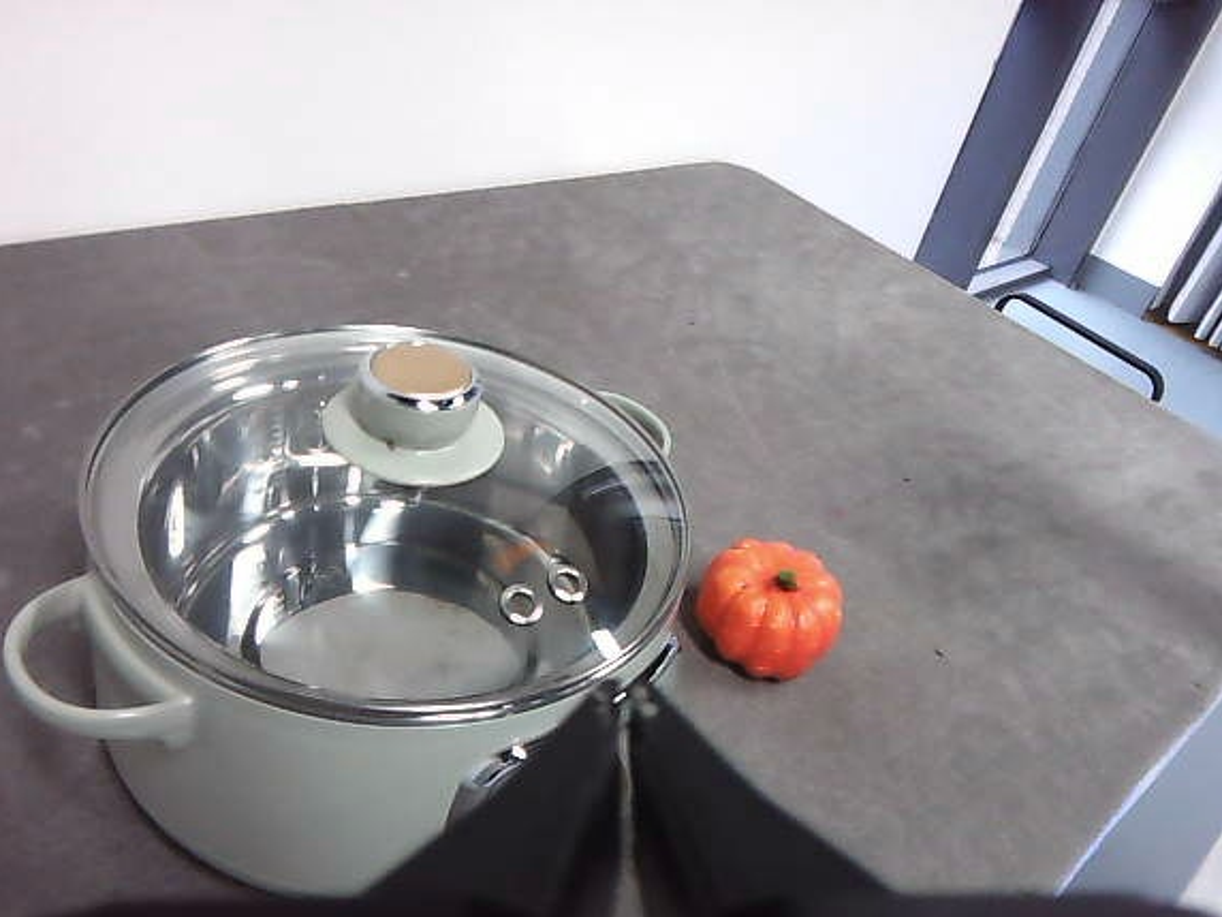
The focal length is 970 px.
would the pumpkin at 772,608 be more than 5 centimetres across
Yes
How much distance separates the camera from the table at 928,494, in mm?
729 millimetres
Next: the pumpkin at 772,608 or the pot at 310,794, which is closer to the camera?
The pot
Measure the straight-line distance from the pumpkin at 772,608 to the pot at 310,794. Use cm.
27.3 centimetres
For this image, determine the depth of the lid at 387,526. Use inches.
19.6 inches
